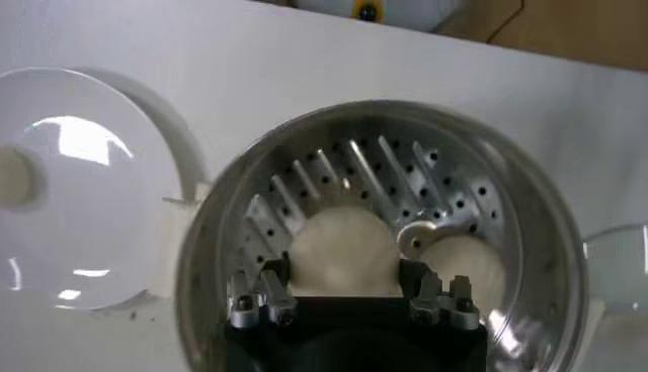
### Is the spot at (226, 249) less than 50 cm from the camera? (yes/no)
Yes.

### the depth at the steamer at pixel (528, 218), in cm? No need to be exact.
27

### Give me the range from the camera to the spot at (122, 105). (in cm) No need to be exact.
41

